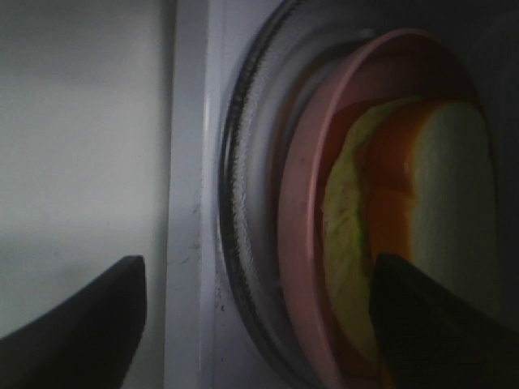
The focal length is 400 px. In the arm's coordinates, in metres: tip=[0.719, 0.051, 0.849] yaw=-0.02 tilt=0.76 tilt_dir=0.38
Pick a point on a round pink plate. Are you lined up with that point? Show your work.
Round pink plate: pixel (297, 203)
Going straight down, the gripper lands at: (120, 230)
Error right in the image: about 0.038 m
Error up in the image: about 0.018 m
Image right, in the arm's axes = (cos(yaw), sin(yaw)) = (cos(-0.02), sin(-0.02)) = (1.000, -0.020)
Image up, in the arm's axes = (-sin(yaw), cos(yaw)) = (0.020, 1.000)
Move = error right * image right + error up * image up = 0.038 * (1.000, -0.020) + 0.018 * (0.020, 1.000) = (0.038, 0.017) m
Goal = tip + move = (0.719, 0.051) + (0.038, 0.017) = (0.757, 0.068) m
Distance to move = sqrt(0.038^2 + 0.017^2) = 0.042 m
Lined up (within 0.02 m)? 0.042 >= 0.02, so no
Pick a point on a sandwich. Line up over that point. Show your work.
Sandwich: pixel (454, 203)
Going straight down, the gripper lands at: (120, 230)
Error right in the image: about 0.125 m
Error up in the image: about 0.012 m
Image right, in the arm's axes = (cos(yaw), sin(yaw)) = (cos(-0.02), sin(-0.02)) = (1.000, -0.020)
Image up, in the arm's axes = (-sin(yaw), cos(yaw)) = (0.020, 1.000)
Move = error right * image right + error up * image up = 0.125 * (1.000, -0.020) + 0.012 * (0.020, 1.000) = (0.125, 0.009) m
Goal = tip + move = (0.719, 0.051) + (0.125, 0.009) = (0.844, 0.060) m
Distance to move = sqrt(0.125^2 + 0.009^2) = 0.125 m
Already lined up (within 0.02 m)? 0.125 >= 0.02, so no
